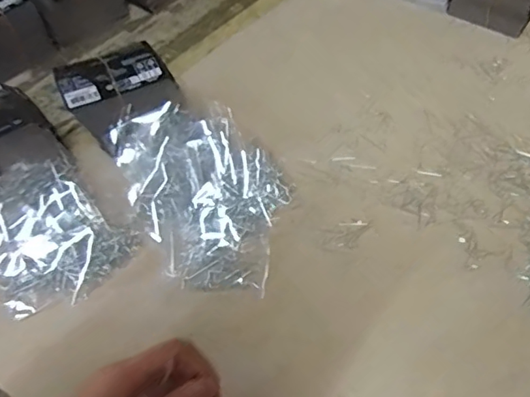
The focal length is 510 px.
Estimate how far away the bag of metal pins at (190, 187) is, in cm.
48.7
